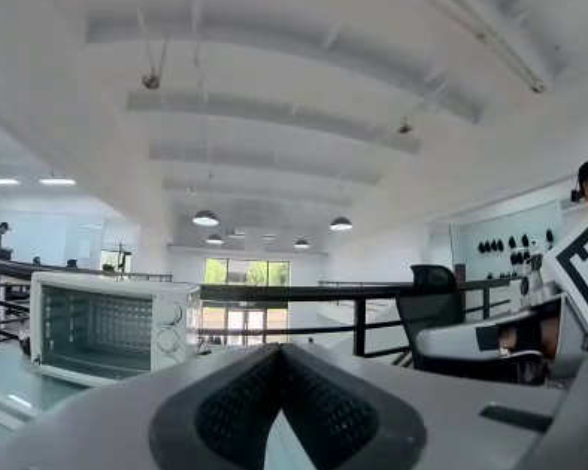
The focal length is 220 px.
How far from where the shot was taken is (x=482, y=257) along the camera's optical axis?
14.474 ft

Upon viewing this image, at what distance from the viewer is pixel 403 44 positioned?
2105 millimetres

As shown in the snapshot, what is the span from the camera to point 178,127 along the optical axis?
3.413m

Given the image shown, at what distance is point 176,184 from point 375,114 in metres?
4.411

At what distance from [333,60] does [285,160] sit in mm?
2383

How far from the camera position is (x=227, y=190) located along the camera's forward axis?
4.980 m

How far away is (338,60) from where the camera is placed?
2313 millimetres

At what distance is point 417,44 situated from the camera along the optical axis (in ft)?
6.795

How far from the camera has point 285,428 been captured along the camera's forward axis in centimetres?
36.7

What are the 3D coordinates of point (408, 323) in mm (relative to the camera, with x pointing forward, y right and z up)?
(1098, 611, -466)

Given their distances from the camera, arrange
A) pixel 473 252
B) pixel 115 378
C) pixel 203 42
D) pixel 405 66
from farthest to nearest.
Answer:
pixel 473 252 > pixel 405 66 > pixel 203 42 > pixel 115 378

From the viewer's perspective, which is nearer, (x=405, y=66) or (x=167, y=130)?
(x=405, y=66)

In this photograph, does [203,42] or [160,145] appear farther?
[160,145]

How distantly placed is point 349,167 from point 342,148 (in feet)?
2.427

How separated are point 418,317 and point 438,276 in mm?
285

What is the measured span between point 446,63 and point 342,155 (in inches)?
98.50

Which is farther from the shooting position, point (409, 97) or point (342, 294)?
point (409, 97)

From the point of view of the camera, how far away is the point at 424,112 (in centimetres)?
313.1

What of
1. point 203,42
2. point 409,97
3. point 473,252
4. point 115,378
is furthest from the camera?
point 473,252

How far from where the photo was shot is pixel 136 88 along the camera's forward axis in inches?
98.42

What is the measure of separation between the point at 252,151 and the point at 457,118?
3.749 meters

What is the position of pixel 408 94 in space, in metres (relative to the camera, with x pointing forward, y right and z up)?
(2.901, 1.736, 2.094)

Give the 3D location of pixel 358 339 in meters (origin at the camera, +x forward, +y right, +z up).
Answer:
(1.214, 0.378, -0.600)
